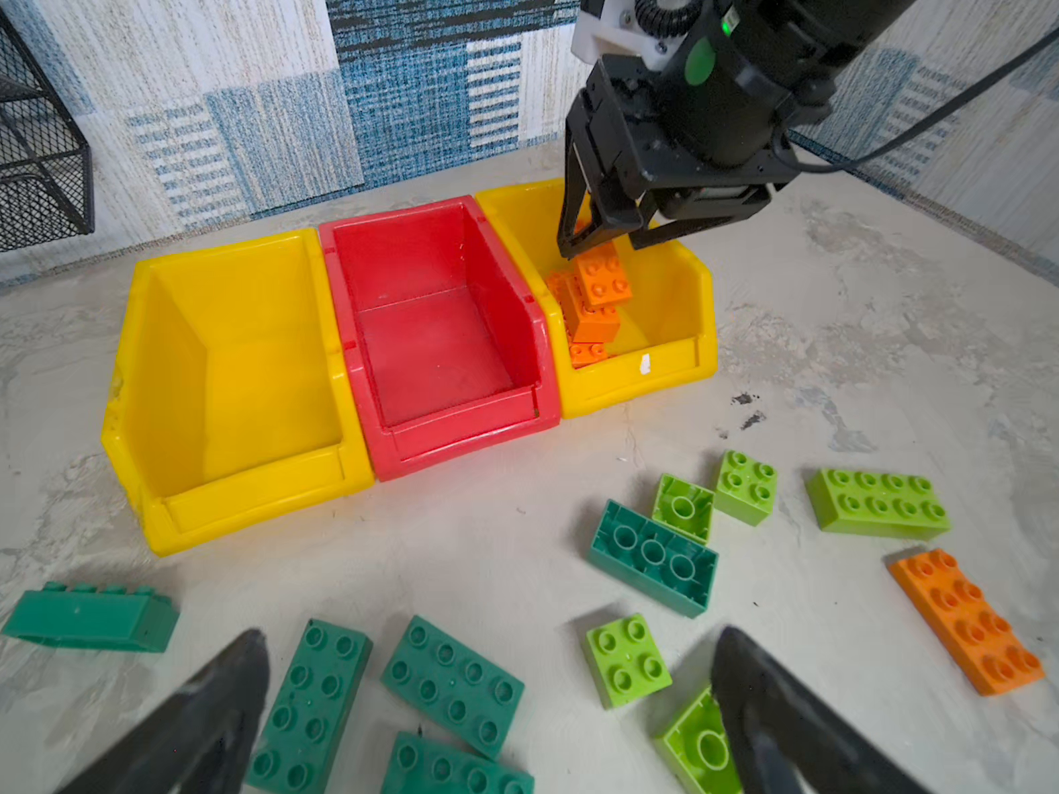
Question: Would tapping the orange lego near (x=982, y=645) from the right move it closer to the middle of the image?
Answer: yes

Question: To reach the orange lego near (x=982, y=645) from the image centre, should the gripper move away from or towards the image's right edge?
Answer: towards

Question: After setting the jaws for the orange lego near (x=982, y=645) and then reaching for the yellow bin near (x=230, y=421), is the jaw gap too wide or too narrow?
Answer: too narrow

